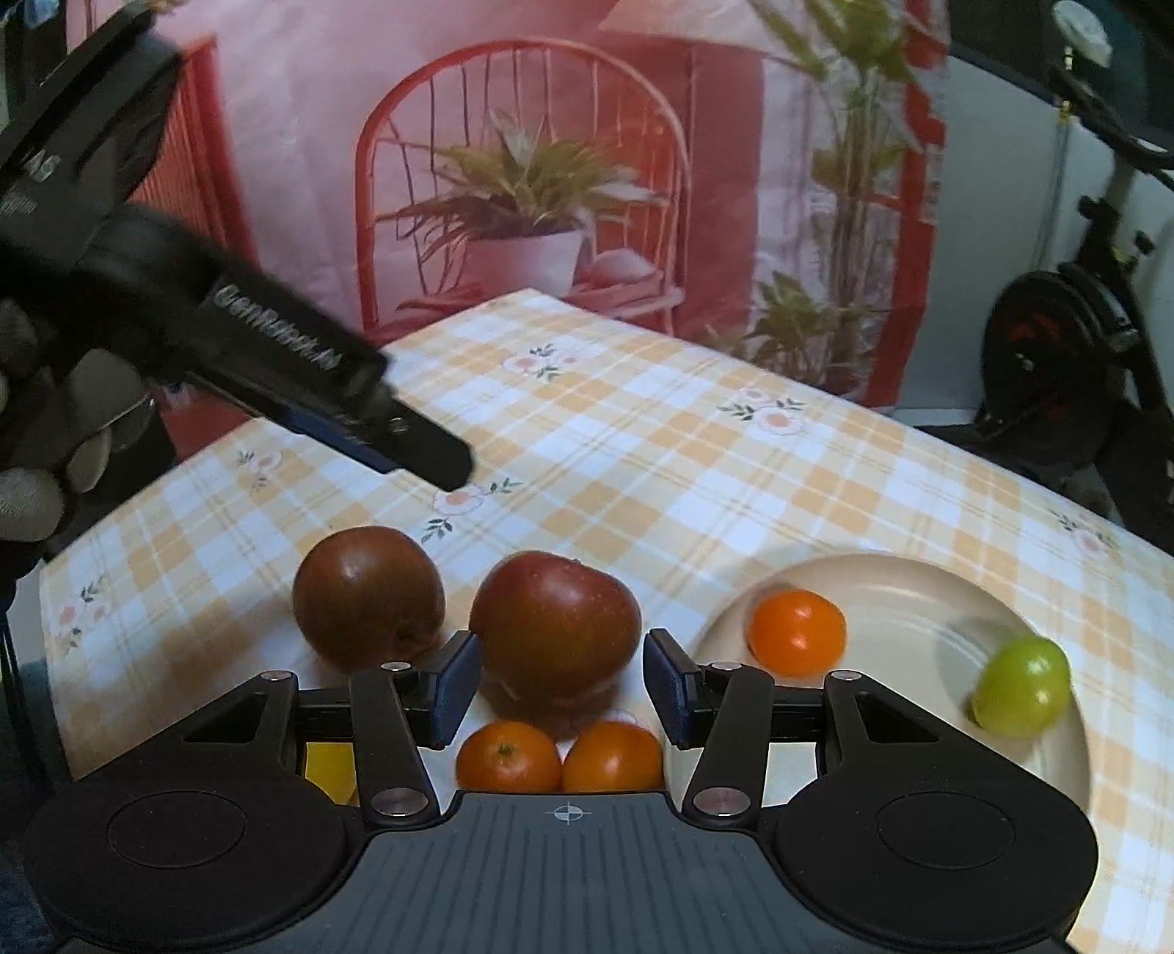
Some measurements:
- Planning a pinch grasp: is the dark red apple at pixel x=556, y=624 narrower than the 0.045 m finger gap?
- No
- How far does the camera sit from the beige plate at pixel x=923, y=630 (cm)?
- 21.5 cm
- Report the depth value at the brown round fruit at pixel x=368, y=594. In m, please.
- 0.200 m
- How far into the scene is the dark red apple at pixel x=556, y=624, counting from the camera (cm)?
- 18.6 cm
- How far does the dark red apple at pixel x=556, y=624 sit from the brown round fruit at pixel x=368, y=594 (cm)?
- 7.4 cm
